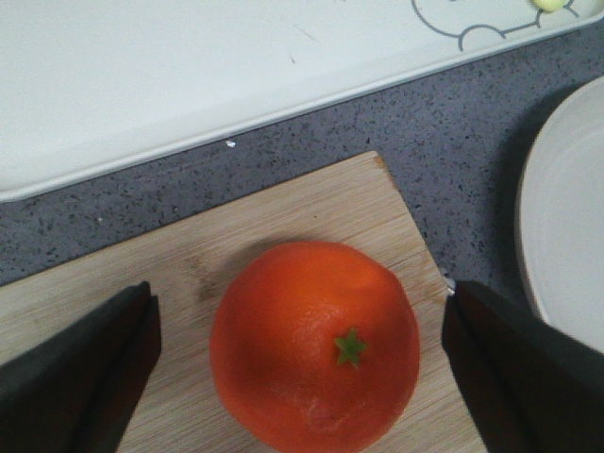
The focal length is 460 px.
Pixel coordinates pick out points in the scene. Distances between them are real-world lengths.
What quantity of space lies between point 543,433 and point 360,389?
0.063 metres

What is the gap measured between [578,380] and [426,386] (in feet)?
0.432

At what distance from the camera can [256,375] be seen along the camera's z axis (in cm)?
13.5

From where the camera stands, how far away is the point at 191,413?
174 mm

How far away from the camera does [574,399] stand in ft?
0.226

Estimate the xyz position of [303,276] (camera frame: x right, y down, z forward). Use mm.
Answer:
(0, 22, 147)

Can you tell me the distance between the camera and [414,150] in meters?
0.240

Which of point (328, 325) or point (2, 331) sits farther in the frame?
point (2, 331)

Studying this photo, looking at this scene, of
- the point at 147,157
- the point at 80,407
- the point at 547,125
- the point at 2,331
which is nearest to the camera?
the point at 80,407

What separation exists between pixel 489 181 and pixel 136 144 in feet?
0.580

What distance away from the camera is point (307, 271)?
0.148m

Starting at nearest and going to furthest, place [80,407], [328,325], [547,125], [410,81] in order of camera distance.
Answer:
1. [80,407]
2. [328,325]
3. [547,125]
4. [410,81]

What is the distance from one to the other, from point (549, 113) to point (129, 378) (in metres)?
0.255

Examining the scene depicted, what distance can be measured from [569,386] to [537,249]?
0.589ft

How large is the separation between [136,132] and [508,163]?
0.189 m

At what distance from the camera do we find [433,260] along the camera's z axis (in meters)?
0.207

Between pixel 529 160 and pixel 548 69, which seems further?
pixel 548 69

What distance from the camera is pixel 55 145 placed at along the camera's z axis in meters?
0.206

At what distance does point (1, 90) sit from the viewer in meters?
0.210

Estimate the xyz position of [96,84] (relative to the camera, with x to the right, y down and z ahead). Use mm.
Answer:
(-97, -57, 219)

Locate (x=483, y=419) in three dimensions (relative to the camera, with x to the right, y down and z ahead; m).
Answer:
(0.037, 0.044, 0.097)

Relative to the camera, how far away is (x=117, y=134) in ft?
0.696

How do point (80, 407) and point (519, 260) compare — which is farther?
point (519, 260)
